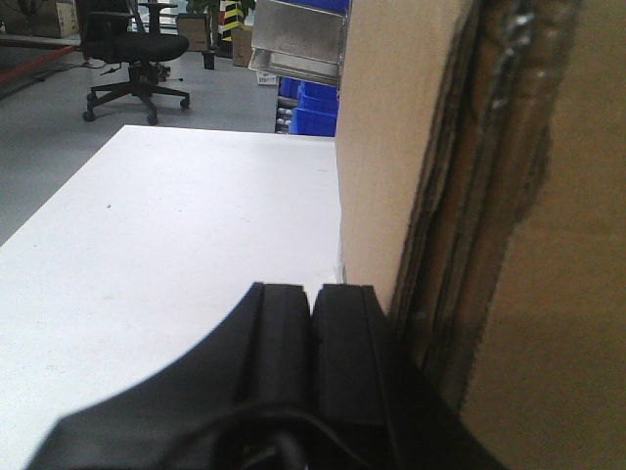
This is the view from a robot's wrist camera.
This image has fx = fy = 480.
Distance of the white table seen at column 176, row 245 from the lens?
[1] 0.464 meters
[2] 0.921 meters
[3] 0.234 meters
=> [1] 0.464 meters
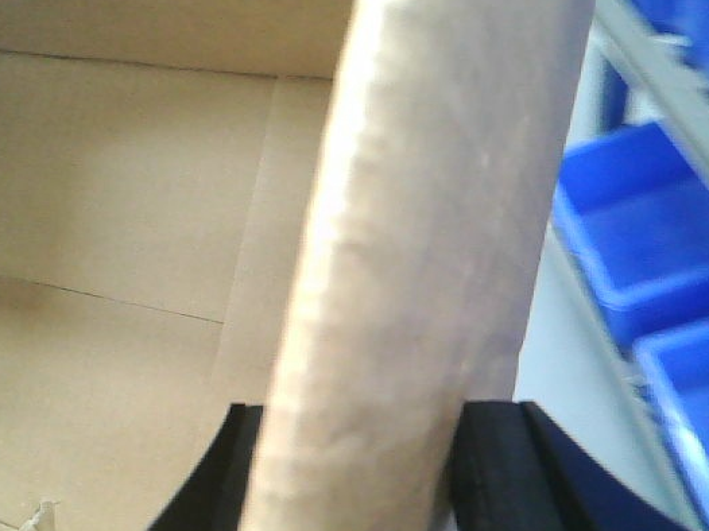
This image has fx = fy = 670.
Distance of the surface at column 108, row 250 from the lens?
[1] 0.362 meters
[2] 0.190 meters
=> [1] 0.362 meters
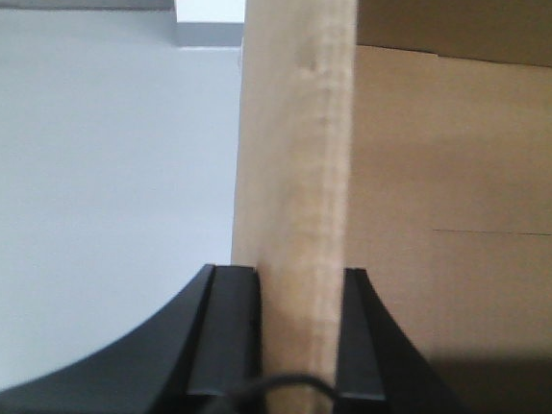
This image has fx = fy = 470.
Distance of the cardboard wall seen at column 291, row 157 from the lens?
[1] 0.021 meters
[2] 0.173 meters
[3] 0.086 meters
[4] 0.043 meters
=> [3] 0.086 meters
